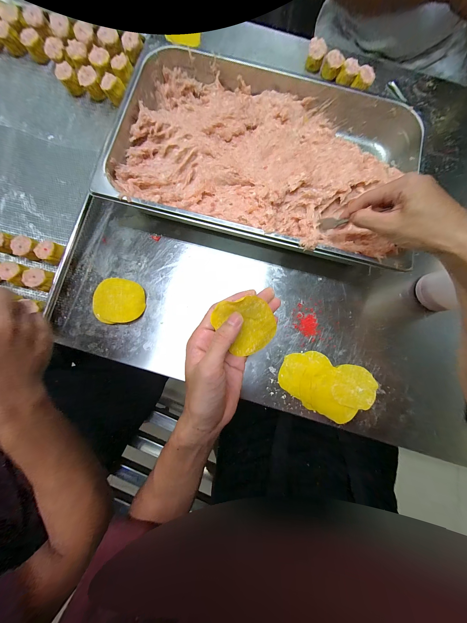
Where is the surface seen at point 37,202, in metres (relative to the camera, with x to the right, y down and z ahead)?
(-0.379, -0.211, 0.390)

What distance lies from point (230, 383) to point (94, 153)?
507 millimetres

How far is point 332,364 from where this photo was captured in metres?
0.35

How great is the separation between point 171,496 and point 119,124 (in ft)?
1.91

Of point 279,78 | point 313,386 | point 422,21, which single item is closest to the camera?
point 313,386

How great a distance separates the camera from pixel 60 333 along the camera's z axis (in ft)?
1.15

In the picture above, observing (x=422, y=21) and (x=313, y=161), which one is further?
(x=422, y=21)

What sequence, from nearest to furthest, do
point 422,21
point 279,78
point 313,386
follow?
point 313,386, point 279,78, point 422,21

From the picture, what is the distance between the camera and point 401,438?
0.34 meters

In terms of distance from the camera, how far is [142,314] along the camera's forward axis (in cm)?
35.5

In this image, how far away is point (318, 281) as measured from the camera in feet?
1.24

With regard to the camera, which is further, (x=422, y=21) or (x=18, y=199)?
(x=422, y=21)

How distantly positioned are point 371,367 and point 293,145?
42.4 cm

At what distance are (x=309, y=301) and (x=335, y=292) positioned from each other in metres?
0.05

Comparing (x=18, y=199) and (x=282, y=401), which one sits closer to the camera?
(x=282, y=401)

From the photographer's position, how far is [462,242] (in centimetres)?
21.6

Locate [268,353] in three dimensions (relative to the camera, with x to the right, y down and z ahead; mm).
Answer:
(62, 73, 355)

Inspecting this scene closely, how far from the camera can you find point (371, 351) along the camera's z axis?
35.7cm

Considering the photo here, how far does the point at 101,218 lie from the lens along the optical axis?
15.19 inches

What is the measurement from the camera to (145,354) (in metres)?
0.35

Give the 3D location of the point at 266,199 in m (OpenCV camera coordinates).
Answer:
(0.053, -0.181, 0.327)

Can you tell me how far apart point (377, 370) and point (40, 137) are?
77.6cm

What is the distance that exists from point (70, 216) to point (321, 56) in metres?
0.62
